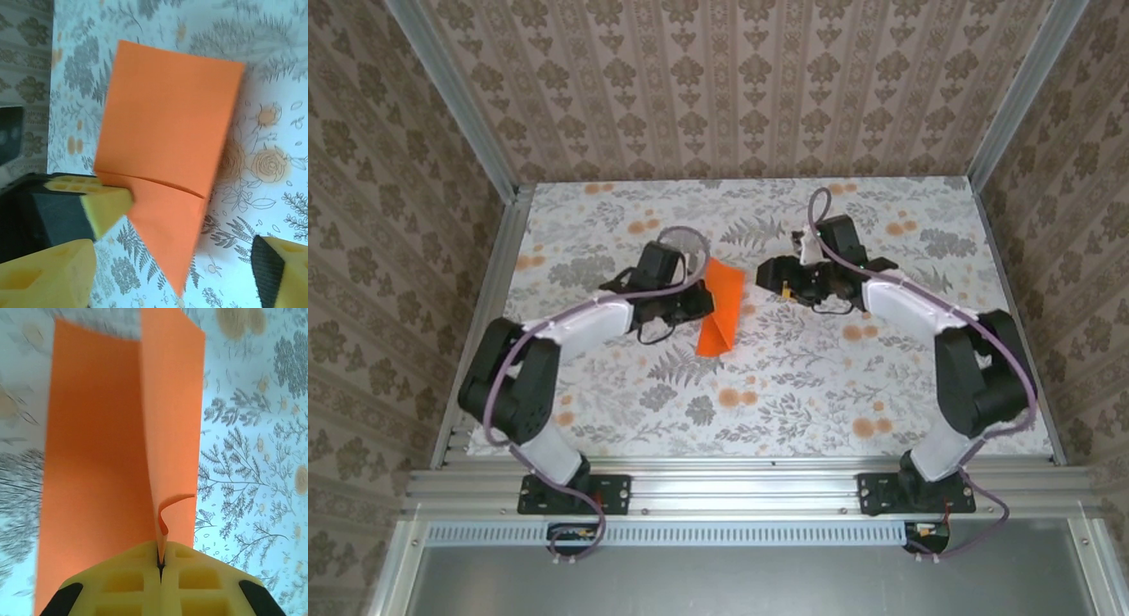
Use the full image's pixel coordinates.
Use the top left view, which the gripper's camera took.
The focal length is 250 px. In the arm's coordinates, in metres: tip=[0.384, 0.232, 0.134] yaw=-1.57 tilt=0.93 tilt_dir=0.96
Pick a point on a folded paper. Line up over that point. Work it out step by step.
Folded paper: pixel (170, 115)
Going straight down, the gripper lands at: (302, 205)
Gap right in the image ≈ -0.068 m
Gap up in the image ≈ 0.067 m
Image right, in the arm's axes = (cos(yaw), sin(yaw)) = (cos(-1.57), sin(-1.57)) = (0.001, -1.000)
Image up, in the arm's axes = (-sin(yaw), cos(yaw)) = (1.000, 0.001)
Move = gap right · image right + gap up · image up = -0.068 · (0.001, -1.000) + 0.067 · (1.000, 0.001) = (0.067, 0.068) m
Goal = tip + move = (0.384, 0.232) + (0.067, 0.068) = (0.451, 0.300) m
Length of the move = √(0.067² + 0.068²) = 0.095 m
Lined up already (within 0.02 m)? 0.095 ≥ 0.02, so no
